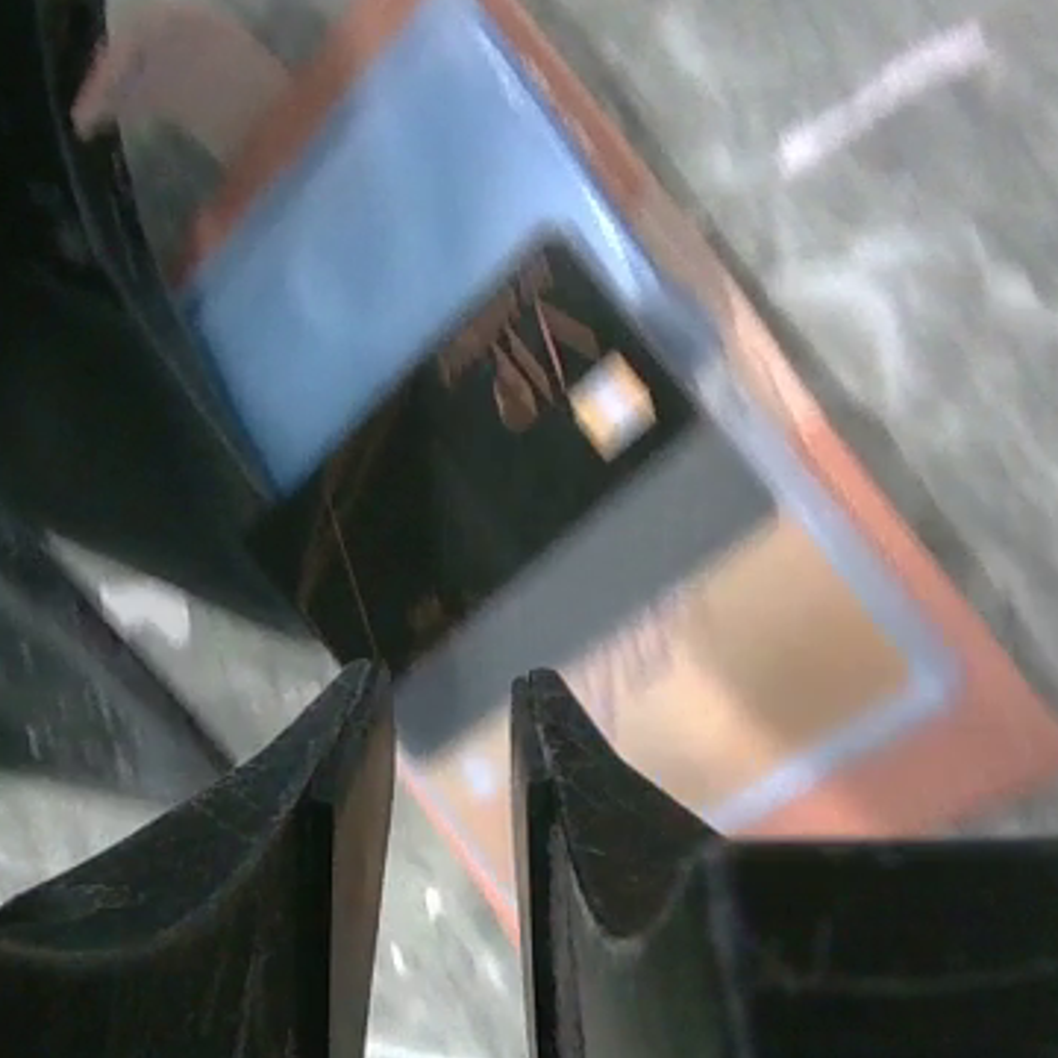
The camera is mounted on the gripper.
Please tell me the depth of the black VIP card as seen from the camera. [centimeters] A rough figure will do. Tell me briefly. Approximately 18 cm.
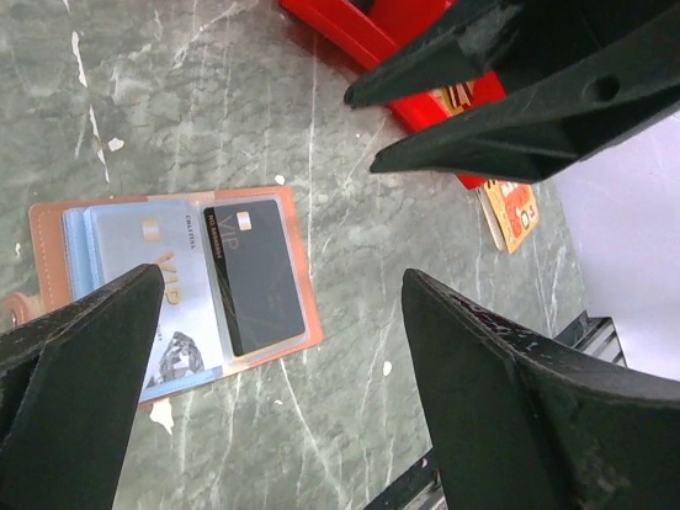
Please tell me the depth of the dark card located at (251, 258) as seen from the camera. [centimeters] A rough figure will do. Tell me briefly. Approximately 29 cm.
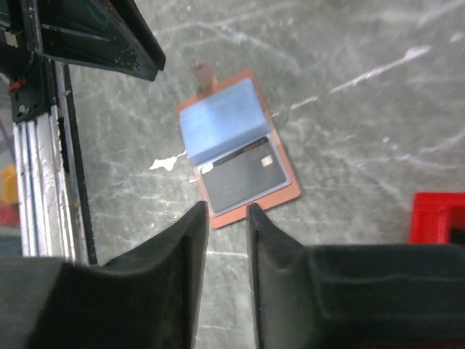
Please tell me the depth of the black VIP card as seen from the camera. [centimeters] A rough figure will do. Tell me briefly. Approximately 31 cm.
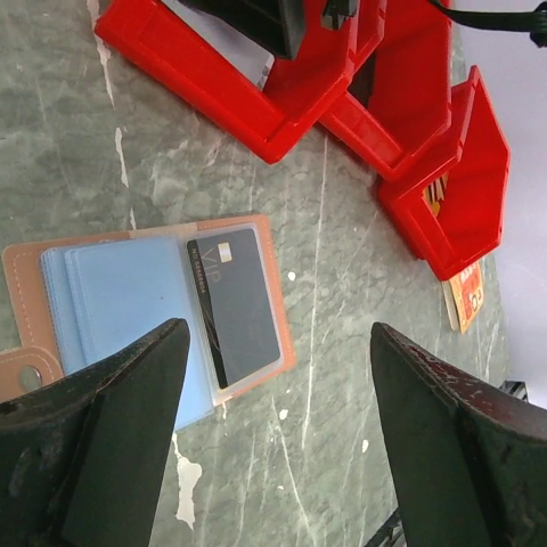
Please tell me the depth of the black VIP card as seen from the camera. [centimeters] A rough figure will do. Tell me briefly. Approximately 26 cm.
